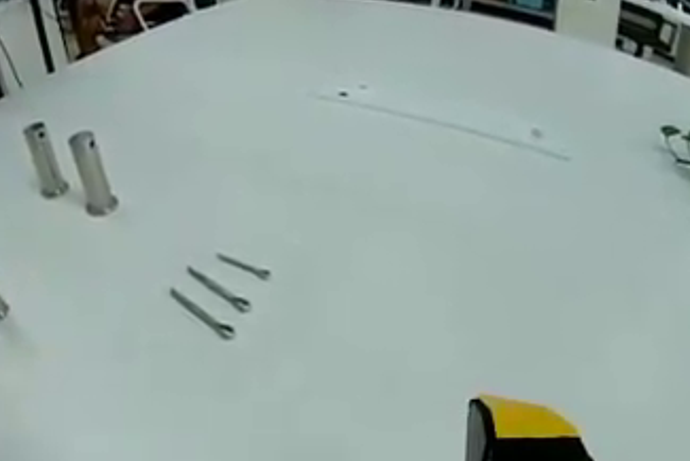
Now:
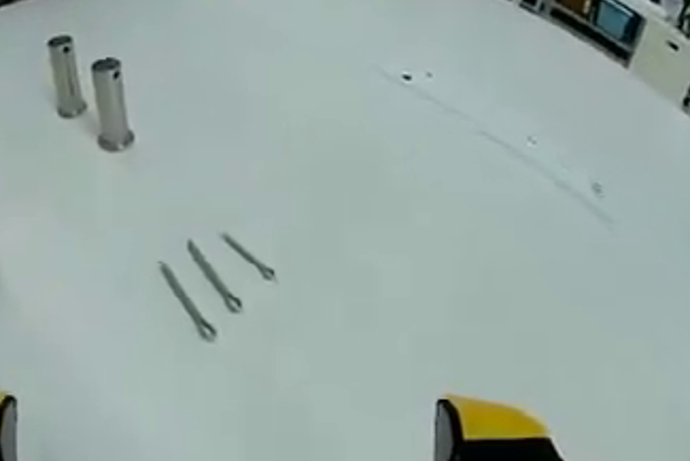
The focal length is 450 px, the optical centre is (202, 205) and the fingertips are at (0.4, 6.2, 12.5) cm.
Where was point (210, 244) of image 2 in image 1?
[209, 264]
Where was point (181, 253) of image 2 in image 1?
[184, 277]
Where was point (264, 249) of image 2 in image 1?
[256, 257]
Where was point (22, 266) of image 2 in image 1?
[45, 321]
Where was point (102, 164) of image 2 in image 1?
[94, 227]
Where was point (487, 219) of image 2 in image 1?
[448, 189]
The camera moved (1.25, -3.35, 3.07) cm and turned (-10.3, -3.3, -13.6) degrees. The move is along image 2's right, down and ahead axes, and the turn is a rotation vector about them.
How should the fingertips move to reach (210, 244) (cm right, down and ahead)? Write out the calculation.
Match in image 1: (209, 264)
Lens distortion: small
Corrected for the turn = (209, 264) rotated by (10.3, 3.3, 13.6) degrees = (230, 187)
Parallax in y = 187 - 244 = -57 px
Pixels from centre = 187 - 205 = -18 px
Depth = (focal length * move down - pixels from centre * move ahead) / parallax = (450 * (-3.35) - (-18) * 3.07) / (-57) = (-1507.5 - (-55.26)) / (-57) = -1452.24 / (-57) = 25.5 cm
Right of the camera = (x - centre x) * depth / focal length = (210 - 202) * 25.5 / 450 = 0.5 cm
Down from the camera = (y - centre y) * depth / focal length = (244 - 205) * 25.5 / 450 = 2.2 cm
Offset = (right, down, depth) - fingertips = (0.5, 2.2, 25.5) - (0.4, 6.2, 12.5) = (0.1, -4.0, 13.0) cm
Between the fingers? no
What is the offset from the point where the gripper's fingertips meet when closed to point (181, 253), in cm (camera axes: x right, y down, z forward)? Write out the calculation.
Match in image 1: (184, 277)
Lens distortion: small
Corrected for the turn = (184, 277) rotated by (10.3, 3.3, 13.6) degrees = (203, 193)
Parallax in y = 193 - 253 = -60 px
Pixels from centre = 193 - 205 = -12 px
Depth = (focal length * move down - pixels from centre * move ahead) / parallax = (450 * (-3.35) - (-12) * 3.07) / (-60) = (-1507.5 - (-36.84)) / (-60) = -1470.66 / (-60) = 24.5 cm
Right of the camera = (x - centre x) * depth / focal length = (181 - 202) * 24.5 / 450 = -1.1 cm
Down from the camera = (y - centre y) * depth / focal length = (253 - 205) * 24.5 / 450 = 2.6 cm
Offset = (right, down, depth) - fingertips = (-1.1, 2.6, 24.5) - (0.4, 6.2, 12.5) = (-1.5, -3.6, 12.0) cm
Between the fingers? no
